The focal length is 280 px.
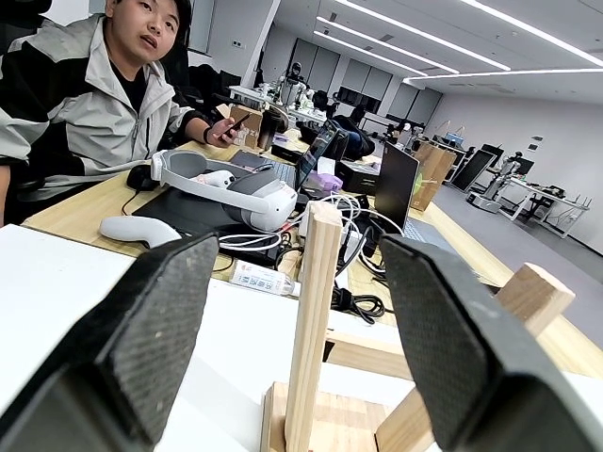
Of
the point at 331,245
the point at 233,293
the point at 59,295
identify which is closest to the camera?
the point at 331,245

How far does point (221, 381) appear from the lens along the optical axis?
11.88 inches

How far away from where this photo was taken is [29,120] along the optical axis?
26.25 inches

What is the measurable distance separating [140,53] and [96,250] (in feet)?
2.094

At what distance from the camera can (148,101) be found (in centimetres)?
89.7

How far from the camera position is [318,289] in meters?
0.156

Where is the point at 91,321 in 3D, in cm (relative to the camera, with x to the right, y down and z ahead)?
(-3.9, 1.7, 5.3)

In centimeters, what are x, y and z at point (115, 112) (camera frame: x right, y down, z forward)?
(-51.3, -33.6, 80.0)

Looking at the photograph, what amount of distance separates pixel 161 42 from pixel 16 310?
2.519 ft

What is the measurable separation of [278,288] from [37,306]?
11.25 inches

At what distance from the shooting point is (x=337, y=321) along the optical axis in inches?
17.42

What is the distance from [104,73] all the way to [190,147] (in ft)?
1.069

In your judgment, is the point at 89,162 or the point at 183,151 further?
the point at 89,162

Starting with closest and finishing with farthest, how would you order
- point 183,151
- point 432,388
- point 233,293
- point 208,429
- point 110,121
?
point 432,388 < point 208,429 < point 233,293 < point 183,151 < point 110,121

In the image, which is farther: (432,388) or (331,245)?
(331,245)

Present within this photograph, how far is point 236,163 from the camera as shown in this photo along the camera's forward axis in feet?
3.298

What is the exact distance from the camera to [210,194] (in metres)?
0.511

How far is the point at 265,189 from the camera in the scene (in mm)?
533

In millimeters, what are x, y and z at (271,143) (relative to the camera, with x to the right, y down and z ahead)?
(-133, -429, 1367)

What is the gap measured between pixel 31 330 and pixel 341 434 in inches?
12.76

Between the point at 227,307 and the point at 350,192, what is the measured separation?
89.9 centimetres

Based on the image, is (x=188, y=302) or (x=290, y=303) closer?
(x=188, y=302)

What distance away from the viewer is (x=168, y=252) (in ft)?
0.237
